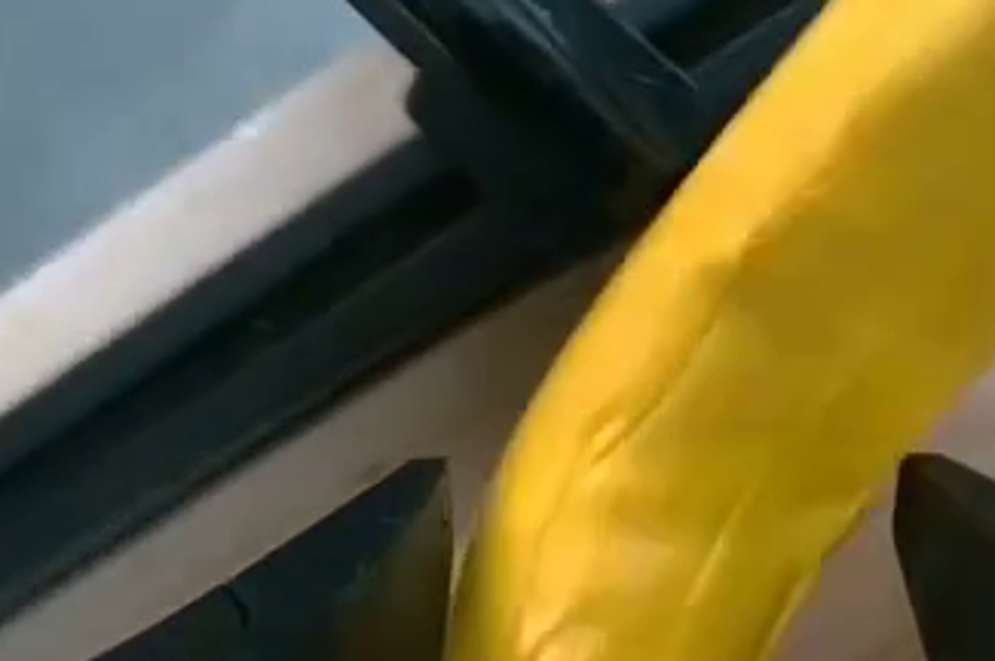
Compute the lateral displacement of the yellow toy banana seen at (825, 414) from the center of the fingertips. My estimate is 12 millimetres to the right.
